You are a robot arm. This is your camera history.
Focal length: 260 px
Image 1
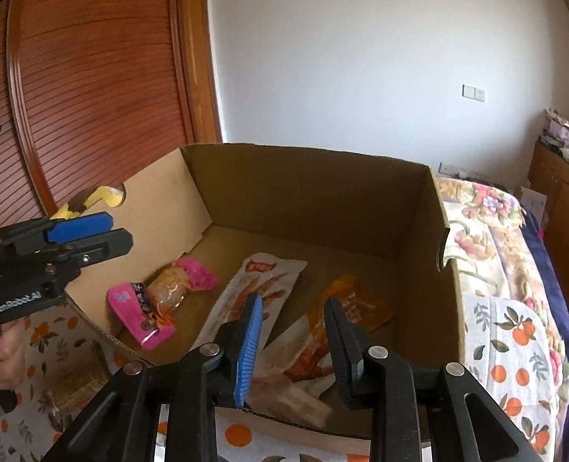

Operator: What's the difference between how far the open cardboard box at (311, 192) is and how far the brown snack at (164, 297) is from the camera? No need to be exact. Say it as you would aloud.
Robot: two inches
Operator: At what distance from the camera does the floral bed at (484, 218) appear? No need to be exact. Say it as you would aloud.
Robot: thirty inches
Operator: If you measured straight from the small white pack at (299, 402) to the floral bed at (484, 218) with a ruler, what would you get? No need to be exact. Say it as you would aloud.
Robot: thirty-nine inches
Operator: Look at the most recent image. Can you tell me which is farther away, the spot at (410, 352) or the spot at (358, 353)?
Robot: the spot at (410, 352)
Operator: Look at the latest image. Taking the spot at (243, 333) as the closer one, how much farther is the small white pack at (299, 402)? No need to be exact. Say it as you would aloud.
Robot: three inches
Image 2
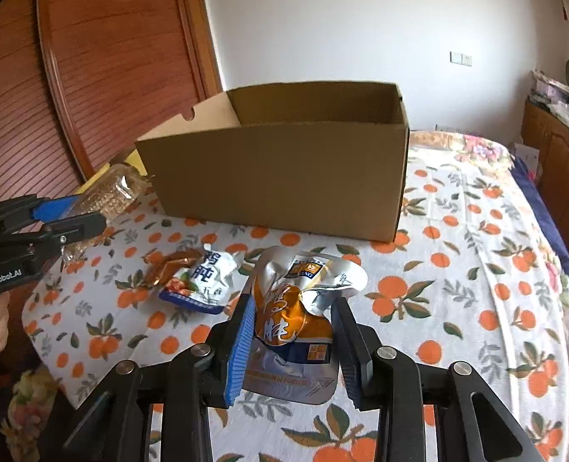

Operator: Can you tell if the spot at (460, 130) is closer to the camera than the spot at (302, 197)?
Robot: nope
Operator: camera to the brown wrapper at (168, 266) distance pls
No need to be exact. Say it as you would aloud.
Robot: ten inches
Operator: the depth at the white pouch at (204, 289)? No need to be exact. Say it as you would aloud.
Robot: nine inches
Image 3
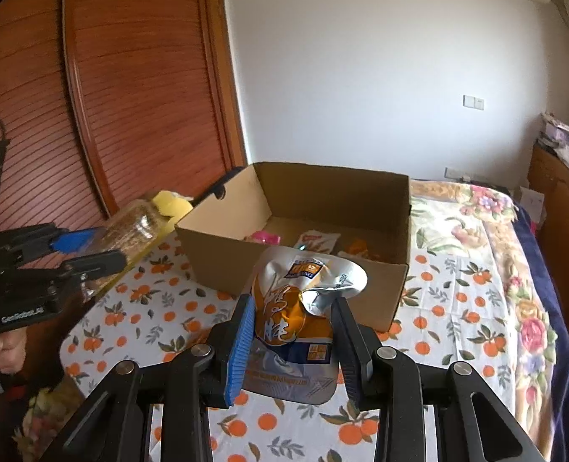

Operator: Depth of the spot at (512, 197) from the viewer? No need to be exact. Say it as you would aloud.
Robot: fifty-four inches
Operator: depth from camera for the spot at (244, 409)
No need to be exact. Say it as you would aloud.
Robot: nine inches
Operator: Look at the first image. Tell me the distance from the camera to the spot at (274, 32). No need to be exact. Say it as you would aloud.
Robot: fifty-eight inches
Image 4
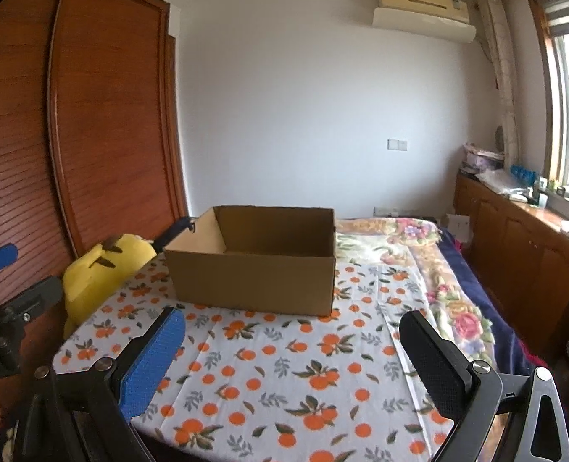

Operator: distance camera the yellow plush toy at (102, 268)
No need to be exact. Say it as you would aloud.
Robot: twenty-seven inches
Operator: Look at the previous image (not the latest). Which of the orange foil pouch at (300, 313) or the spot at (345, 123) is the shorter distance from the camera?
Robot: the orange foil pouch at (300, 313)
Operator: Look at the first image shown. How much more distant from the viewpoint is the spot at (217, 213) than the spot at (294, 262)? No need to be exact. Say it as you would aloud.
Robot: three inches
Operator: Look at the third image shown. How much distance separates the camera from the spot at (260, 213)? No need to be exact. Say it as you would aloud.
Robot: twenty-one inches
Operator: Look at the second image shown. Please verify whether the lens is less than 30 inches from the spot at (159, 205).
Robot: yep
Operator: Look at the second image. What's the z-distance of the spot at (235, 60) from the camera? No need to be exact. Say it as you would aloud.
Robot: seventy-two inches
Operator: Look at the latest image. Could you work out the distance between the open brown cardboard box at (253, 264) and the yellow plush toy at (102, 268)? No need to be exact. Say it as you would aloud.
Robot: twenty-four inches
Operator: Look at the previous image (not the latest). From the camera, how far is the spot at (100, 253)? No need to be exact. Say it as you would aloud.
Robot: six inches
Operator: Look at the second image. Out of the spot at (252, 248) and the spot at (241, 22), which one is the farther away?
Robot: the spot at (241, 22)
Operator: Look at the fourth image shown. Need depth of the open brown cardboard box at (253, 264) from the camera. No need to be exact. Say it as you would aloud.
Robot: sixteen inches
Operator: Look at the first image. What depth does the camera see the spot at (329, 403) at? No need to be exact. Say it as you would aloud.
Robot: six inches
